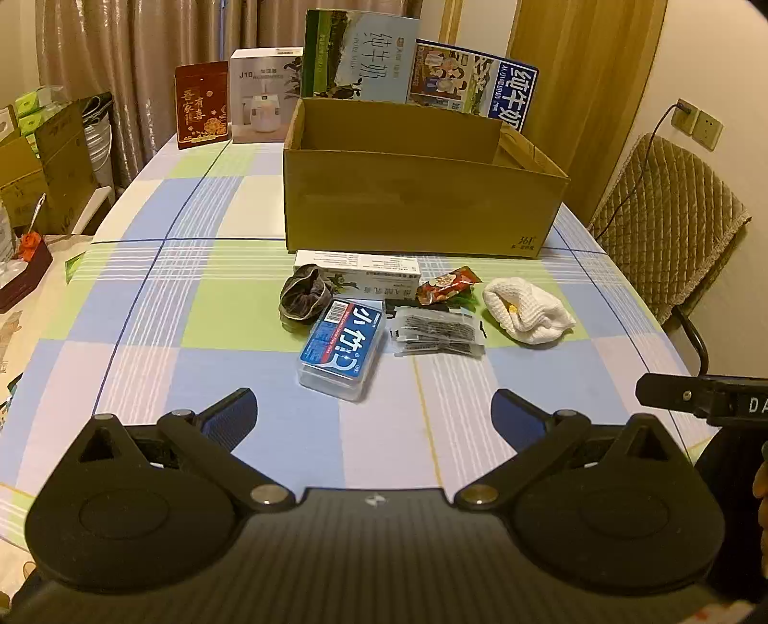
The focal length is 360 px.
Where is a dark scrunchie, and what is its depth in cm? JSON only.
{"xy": [303, 298], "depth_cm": 31.3}
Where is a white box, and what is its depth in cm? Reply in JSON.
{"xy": [261, 91], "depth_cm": 55.7}
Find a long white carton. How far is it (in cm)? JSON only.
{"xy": [358, 267], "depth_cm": 35.2}
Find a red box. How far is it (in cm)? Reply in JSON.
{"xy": [202, 103], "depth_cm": 54.9}
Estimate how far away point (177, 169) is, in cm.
53.7
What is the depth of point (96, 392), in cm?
24.6
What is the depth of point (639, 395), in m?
0.161
